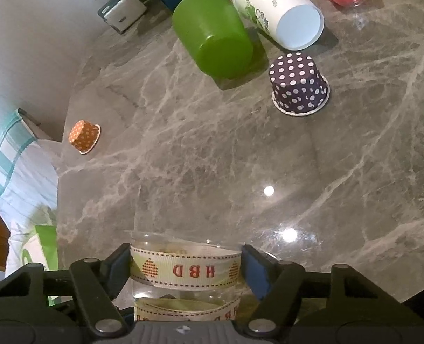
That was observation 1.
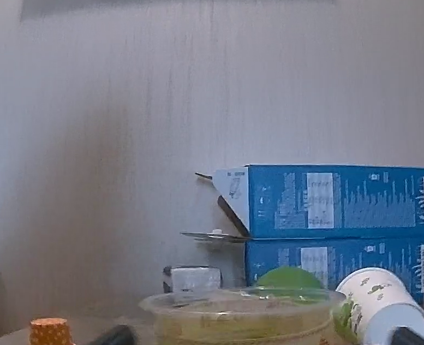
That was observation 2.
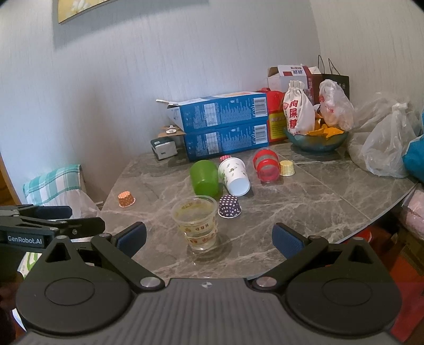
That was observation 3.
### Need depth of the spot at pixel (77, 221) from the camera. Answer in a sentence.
The camera depth at the spot at pixel (77, 221) is 0.148m.

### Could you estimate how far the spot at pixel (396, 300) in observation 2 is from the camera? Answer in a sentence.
The distance between the lens and the spot at pixel (396, 300) in observation 2 is 0.247m.

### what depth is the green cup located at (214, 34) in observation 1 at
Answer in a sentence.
The estimated depth of the green cup located at (214, 34) in observation 1 from the camera is 0.210m.

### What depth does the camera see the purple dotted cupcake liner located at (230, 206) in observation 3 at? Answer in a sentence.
Looking through the camera, the purple dotted cupcake liner located at (230, 206) in observation 3 is about 0.389m away.

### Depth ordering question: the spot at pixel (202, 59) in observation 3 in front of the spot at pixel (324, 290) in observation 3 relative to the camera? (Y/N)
N

